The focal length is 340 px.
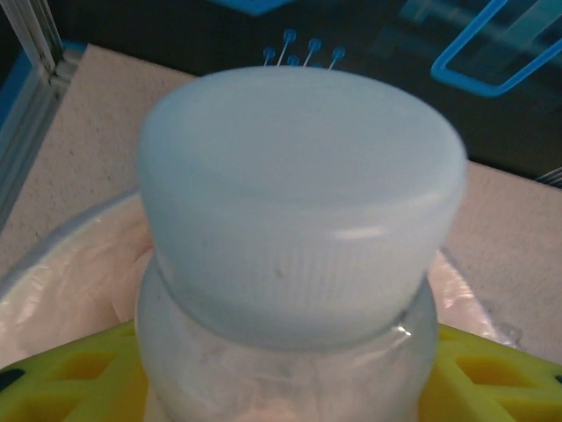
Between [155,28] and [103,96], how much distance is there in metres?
0.12

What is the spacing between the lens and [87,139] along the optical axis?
0.46m

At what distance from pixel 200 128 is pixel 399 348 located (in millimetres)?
54

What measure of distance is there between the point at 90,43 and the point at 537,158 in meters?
0.80

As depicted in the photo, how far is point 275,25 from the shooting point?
0.45 metres

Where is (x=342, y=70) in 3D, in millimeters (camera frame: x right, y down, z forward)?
(91, -207, 505)

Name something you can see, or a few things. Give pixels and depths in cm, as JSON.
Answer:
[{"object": "bag-lined bin", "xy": [70, 281], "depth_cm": 16.4}]

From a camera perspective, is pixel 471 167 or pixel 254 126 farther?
pixel 471 167

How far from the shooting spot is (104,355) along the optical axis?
67mm

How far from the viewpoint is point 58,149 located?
17.49 inches

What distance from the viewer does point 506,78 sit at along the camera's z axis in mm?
486

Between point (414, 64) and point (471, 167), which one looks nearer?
point (414, 64)

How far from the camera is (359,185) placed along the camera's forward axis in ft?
0.18

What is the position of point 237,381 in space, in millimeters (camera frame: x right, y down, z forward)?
(-7, 29, 58)

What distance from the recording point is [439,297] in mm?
194

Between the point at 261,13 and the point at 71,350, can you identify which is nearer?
the point at 71,350

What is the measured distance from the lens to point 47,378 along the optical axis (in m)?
0.06

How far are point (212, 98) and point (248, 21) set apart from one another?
44.6cm
